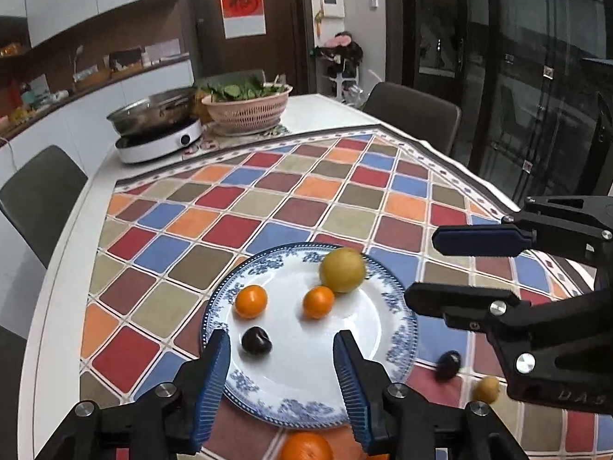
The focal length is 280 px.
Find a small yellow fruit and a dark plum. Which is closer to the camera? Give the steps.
Small yellow fruit: pixel (486, 389), depth ≈ 18.8 cm
Dark plum: pixel (256, 340), depth ≈ 24.8 cm
Compare the depths: 18.8 < 24.8
Closer: small yellow fruit
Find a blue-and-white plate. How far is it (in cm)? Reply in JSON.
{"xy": [401, 335], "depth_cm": 25.2}
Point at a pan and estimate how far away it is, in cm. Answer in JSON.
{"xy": [155, 112], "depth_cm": 55.8}
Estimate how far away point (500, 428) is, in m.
0.055
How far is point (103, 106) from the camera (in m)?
1.318
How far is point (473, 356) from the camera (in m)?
0.233
